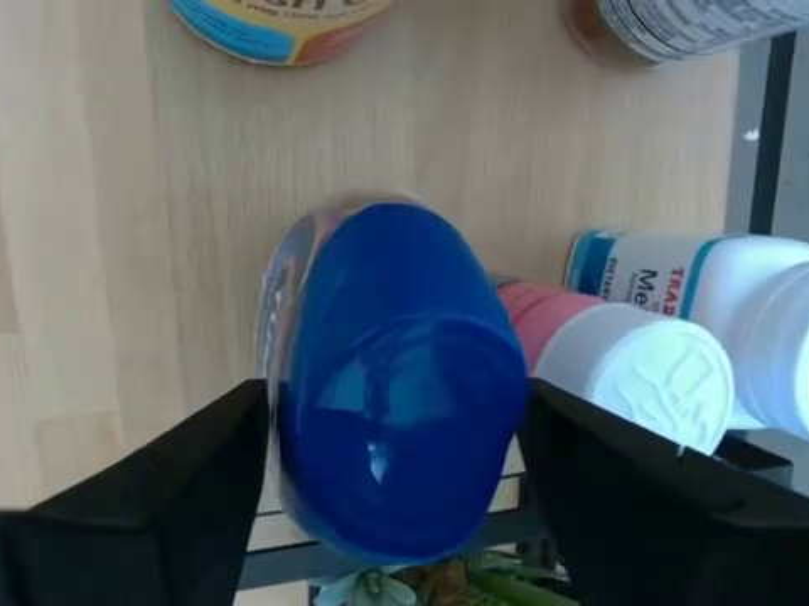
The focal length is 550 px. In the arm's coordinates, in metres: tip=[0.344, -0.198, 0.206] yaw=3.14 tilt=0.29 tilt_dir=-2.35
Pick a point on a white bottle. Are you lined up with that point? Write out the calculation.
White bottle: at (782, 300)
Spot straight below the gripper: (390, 398)
Offset right in the image ≈ 0.083 m
Offset up in the image ≈ 0.018 m
Image right, in the arm's axes = (cos(yaw), sin(yaw)) = (cos(3.14), sin(3.14)) = (-1.000, 0.002)
Image up, in the arm's axes = (-sin(yaw), cos(yaw)) = (-0.002, -1.000)
Move = offset right × image right + offset up × image up = 0.083 × (-1.000, 0.002) + 0.018 × (-0.002, -1.000) = (-0.083, -0.018) m
New position = tip + move = (0.344, -0.198) + (-0.083, -0.018) = (0.261, -0.216) m
Distance to move = √((-0.083)² + (-0.018)²) = 0.085 m
Lined up (within 0.02 m)? 0.085 ≥ 0.02, so no
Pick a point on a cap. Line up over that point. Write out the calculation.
Cap: at (632, 359)
Spot straight below the gripper: (390, 398)
Offset right in the image ≈ 0.051 m
Offset up in the image ≈ 0.006 m
Image right, in the arm's axes = (cos(yaw), sin(yaw)) = (cos(3.14), sin(3.14)) = (-1.000, 0.002)
Image up, in the arm's axes = (-sin(yaw), cos(yaw)) = (-0.002, -1.000)
Move = offset right × image right + offset up × image up = 0.051 × (-1.000, 0.002) + 0.006 × (-0.002, -1.000) = (-0.051, -0.006) m
New position = tip + move = (0.344, -0.198) + (-0.051, -0.006) = (0.293, -0.204) m
Distance to move = √((-0.051)² + (-0.006)²) = 0.051 m
Lined up before the move (within 0.02 m)? 0.051 ≥ 0.02, so no
